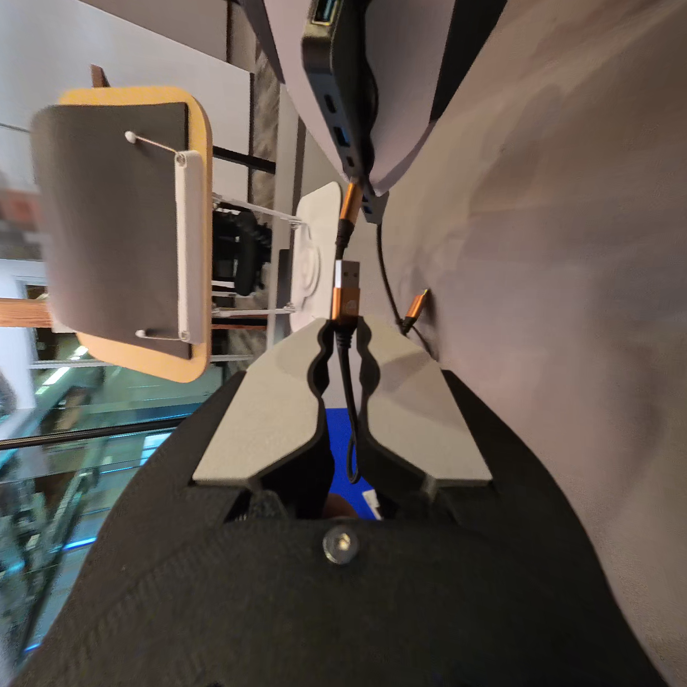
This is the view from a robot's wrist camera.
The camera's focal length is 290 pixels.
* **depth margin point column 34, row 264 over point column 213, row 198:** 2.64 m
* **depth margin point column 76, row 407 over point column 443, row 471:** 4.23 m
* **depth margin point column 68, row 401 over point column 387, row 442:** 4.13 m
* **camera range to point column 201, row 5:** 3.76 m
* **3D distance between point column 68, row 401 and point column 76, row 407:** 0.15 m
